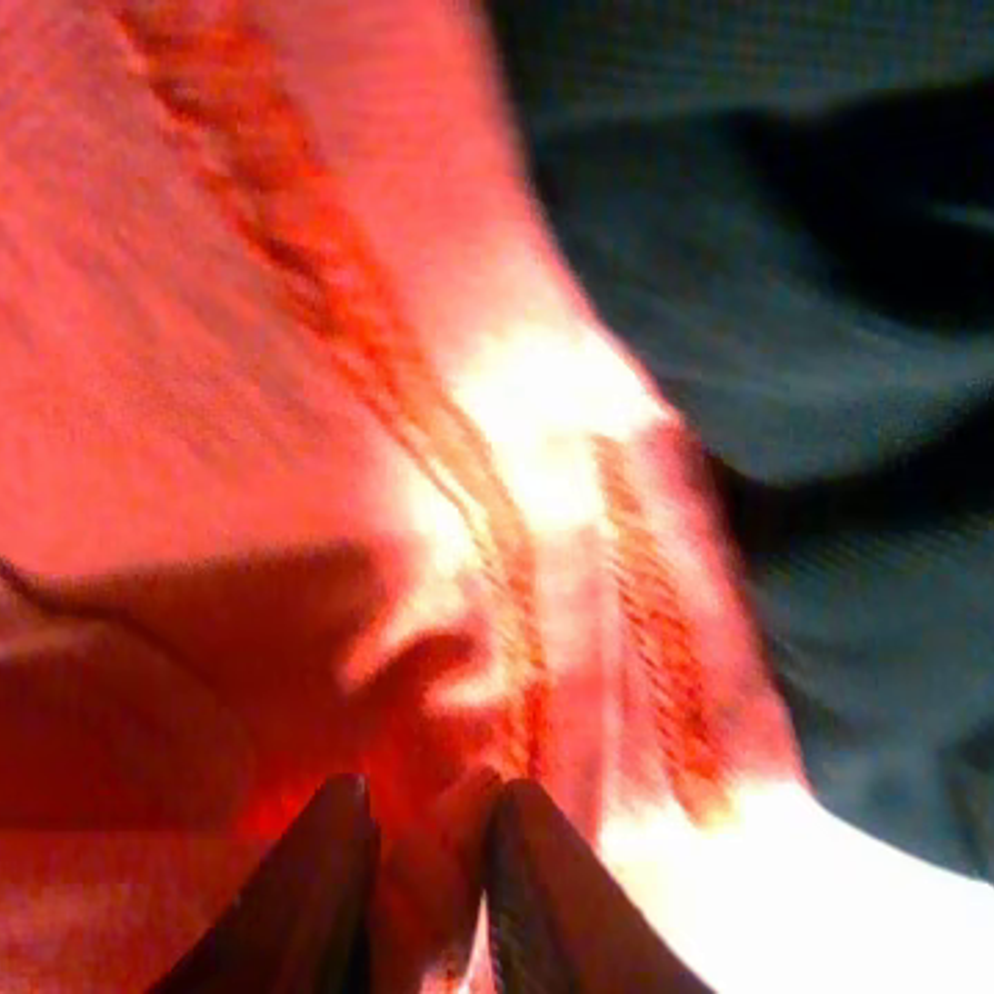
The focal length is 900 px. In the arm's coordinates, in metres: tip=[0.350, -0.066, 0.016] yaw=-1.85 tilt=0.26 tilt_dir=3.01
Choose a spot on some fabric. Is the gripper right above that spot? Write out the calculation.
Fabric: at (937, 222)
Going straight down, the gripper lands at: (424, 771)
Offset right in the image ≈ 0.030 m
Offset up in the image ≈ 0.067 m
Image right, in the arm's axes = (cos(yaw), sin(yaw)) = (cos(-1.85), sin(-1.85)) = (-0.276, -0.961)
Image up, in the arm's axes = (-sin(yaw), cos(yaw)) = (0.961, -0.276)
Move = offset right × image right + offset up × image up = 0.030 × (-0.276, -0.961) + 0.067 × (0.961, -0.276) = (0.056, -0.047) m
New position = tip + move = (0.350, -0.066) + (0.056, -0.047) = (0.406, -0.113) m
Length of the move = √(0.056² + (-0.047)²) = 0.073 m
Lined up (within 0.02 m)? 0.073 ≥ 0.02, so no
